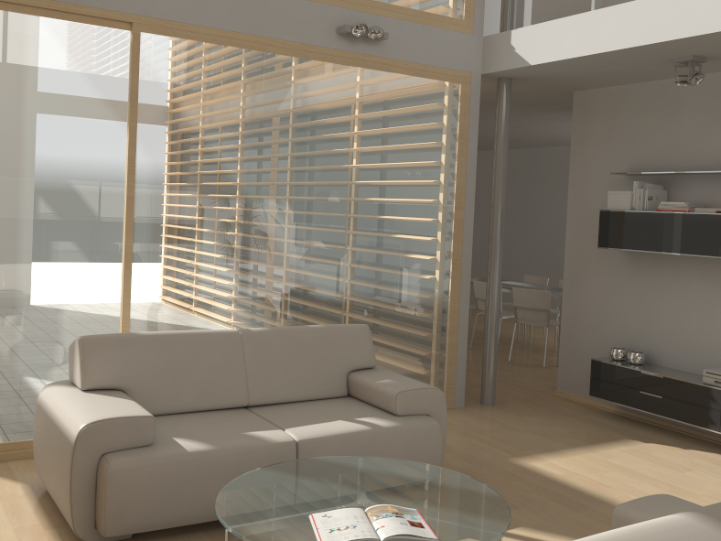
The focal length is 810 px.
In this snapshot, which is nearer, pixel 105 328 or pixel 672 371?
pixel 105 328

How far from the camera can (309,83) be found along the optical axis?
5664 millimetres

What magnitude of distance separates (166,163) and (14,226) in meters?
0.98

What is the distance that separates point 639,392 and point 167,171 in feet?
12.4

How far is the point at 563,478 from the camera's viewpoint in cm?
493

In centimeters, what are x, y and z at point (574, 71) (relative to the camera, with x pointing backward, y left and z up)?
(-612, -164, 152)

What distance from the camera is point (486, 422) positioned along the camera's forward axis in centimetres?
618

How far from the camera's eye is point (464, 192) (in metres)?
6.45

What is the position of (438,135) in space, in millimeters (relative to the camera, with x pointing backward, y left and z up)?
(-6279, -611, 1050)

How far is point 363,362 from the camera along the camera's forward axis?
5.03 meters

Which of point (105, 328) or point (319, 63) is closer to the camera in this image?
point (105, 328)

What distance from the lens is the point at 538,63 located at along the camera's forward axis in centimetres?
588

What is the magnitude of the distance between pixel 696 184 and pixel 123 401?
14.3 feet

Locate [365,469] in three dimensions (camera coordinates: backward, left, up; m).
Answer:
(-3.78, -0.02, -0.91)

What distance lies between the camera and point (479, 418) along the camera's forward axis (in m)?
6.28

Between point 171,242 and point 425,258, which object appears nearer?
point 171,242

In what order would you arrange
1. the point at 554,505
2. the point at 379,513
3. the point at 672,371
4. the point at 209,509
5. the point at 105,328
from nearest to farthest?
the point at 379,513 → the point at 209,509 → the point at 554,505 → the point at 105,328 → the point at 672,371

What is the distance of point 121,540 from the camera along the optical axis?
380cm

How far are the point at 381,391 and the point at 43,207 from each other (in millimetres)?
2268

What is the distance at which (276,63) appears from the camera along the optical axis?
5520 millimetres

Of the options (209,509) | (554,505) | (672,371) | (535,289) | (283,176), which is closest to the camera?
(209,509)

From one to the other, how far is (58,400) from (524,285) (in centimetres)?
673

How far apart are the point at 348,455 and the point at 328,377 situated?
2.46 feet
